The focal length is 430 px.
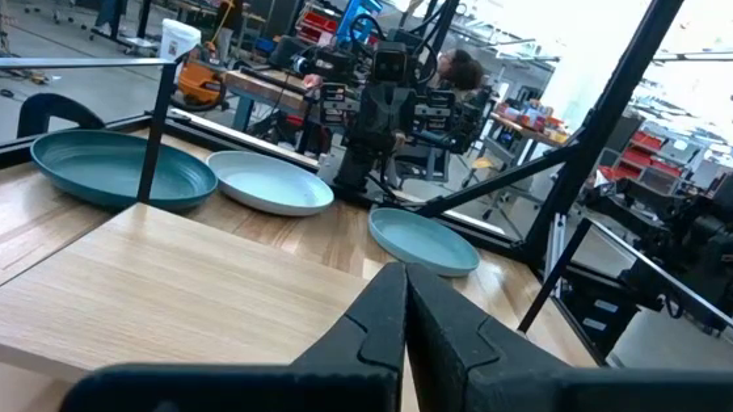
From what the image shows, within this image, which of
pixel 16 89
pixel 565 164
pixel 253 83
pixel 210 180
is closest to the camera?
pixel 210 180

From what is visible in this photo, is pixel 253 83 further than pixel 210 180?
Yes

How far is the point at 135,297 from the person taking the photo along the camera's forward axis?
0.965ft

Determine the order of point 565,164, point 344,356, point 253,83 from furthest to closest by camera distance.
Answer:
point 253,83, point 565,164, point 344,356

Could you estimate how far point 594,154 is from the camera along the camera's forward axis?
748 mm

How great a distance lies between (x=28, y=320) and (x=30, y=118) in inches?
18.65

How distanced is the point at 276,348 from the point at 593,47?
16.334 feet

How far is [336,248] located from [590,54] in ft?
15.457

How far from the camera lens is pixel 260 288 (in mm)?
357

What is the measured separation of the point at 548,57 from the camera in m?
4.420

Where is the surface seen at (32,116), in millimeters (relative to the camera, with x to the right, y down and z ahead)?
(-463, -124, 585)

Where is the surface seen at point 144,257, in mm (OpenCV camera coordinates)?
(-175, 41, 335)

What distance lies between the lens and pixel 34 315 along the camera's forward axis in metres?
0.248

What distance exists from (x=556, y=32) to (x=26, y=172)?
487.9 centimetres

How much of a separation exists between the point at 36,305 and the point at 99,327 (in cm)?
3.9

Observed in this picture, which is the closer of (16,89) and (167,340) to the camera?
(167,340)

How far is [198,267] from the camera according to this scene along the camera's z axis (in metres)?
0.350

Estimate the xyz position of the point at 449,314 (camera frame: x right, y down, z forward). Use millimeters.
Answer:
(15, 19, 75)

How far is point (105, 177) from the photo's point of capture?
51.6cm

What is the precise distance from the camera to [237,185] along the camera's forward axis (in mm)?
640

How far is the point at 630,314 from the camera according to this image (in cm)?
82.4

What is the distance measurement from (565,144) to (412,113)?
0.319 meters

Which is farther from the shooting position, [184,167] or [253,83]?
[253,83]
